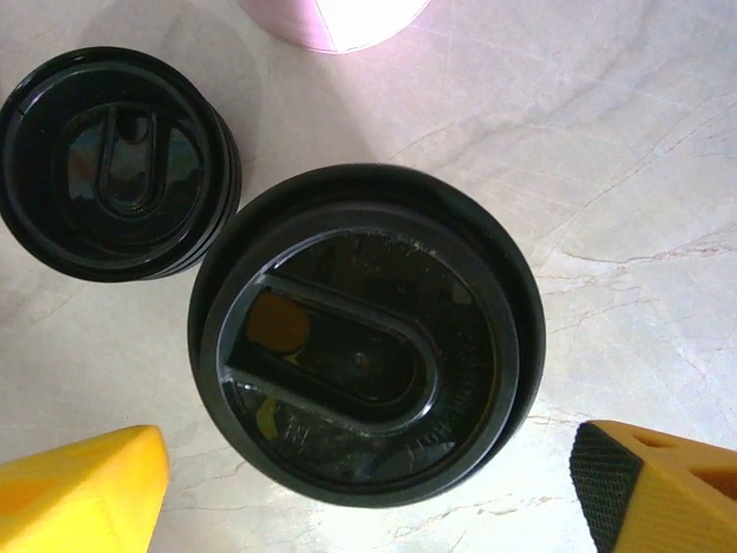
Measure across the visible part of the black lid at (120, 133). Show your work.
True size ≈ 8.8 cm
Edges: (120, 48), (120, 280)
Size in pixels = 280 - 48 = 232 px
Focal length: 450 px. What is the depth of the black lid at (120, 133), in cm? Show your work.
Distance = focal length × true size / size in pixels = 450 × 8.8 / 232 = 17.1 cm
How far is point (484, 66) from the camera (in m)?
0.200
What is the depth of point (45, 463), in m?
0.073
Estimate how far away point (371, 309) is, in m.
0.105
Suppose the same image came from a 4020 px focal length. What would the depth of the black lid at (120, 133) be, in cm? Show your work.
Distance = focal length × true size / size in pixels = 4020 × 8.8 / 232 = 152.5 cm
